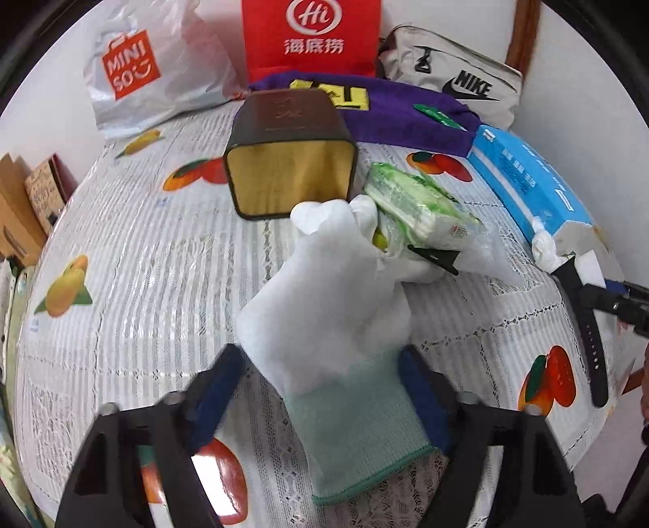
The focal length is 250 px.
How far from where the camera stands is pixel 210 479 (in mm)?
85

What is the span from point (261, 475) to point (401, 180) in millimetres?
178

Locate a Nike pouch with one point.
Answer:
(455,74)

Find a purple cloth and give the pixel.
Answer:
(396, 113)

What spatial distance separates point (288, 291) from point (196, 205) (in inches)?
5.48

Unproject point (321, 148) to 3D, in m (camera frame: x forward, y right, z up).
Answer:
(0.129, 0.001, 0.077)

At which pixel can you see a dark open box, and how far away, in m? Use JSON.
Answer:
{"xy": [290, 162], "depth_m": 0.135}

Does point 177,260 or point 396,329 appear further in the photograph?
point 177,260

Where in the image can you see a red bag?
[312, 37]

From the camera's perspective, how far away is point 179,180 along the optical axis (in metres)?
0.197

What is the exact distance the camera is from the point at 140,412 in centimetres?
6.1

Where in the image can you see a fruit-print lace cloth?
(142, 264)

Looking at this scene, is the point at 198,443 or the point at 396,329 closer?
the point at 198,443

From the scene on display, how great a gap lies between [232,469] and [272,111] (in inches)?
8.56

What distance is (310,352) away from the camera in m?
0.095

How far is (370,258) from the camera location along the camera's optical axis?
0.110 metres

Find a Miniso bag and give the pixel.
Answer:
(142, 69)

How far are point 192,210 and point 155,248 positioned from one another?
0.139ft

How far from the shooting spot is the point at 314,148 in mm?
129

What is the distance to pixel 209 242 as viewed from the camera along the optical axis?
15.9 centimetres

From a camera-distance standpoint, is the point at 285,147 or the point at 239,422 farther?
the point at 285,147

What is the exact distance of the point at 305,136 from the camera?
124 millimetres

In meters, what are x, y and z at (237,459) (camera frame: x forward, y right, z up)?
(0.092, -0.040, -0.085)
